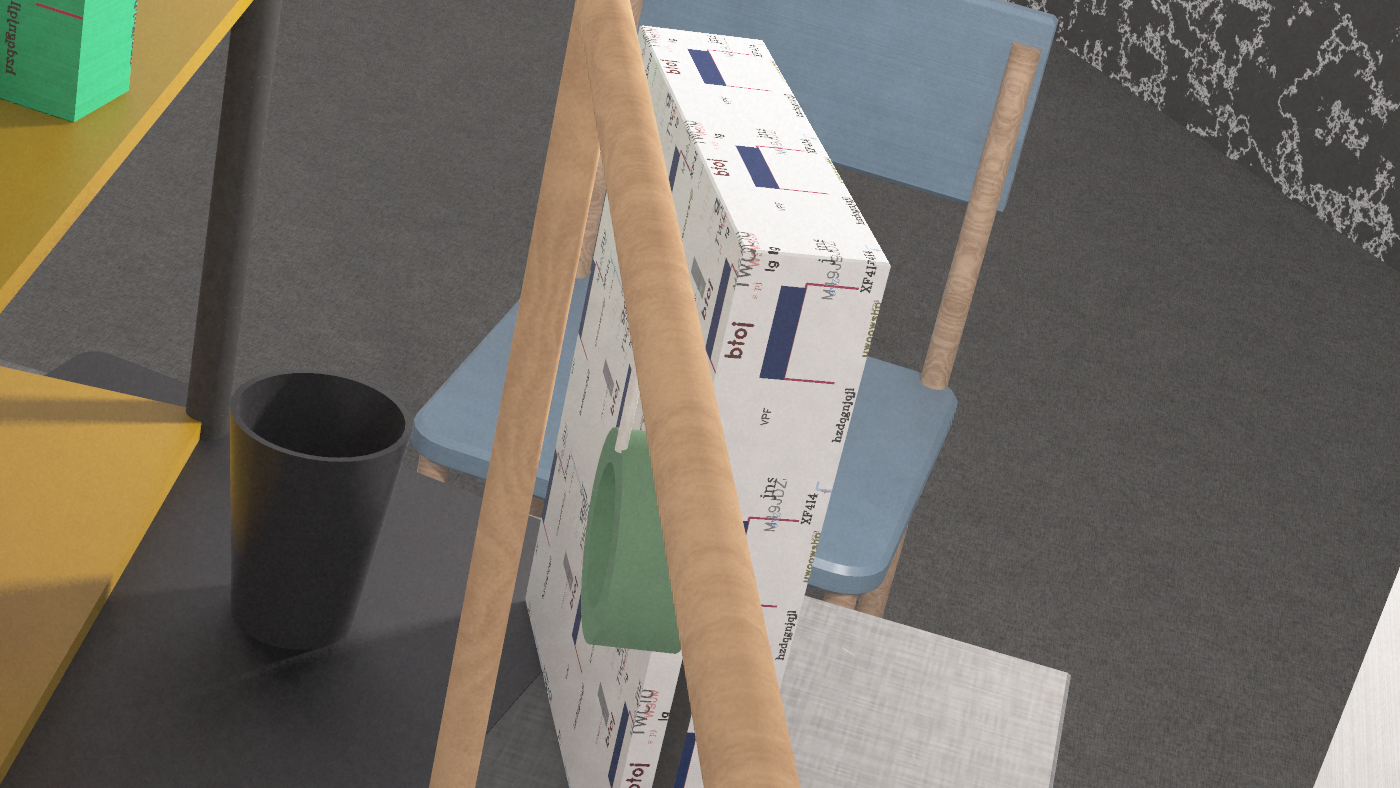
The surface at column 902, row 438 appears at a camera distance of 2.3 m.
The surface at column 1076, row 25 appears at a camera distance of 4.9 m.
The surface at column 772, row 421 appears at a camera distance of 0.8 m.
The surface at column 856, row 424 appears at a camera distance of 2.4 m.
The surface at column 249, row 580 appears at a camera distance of 1.0 m.
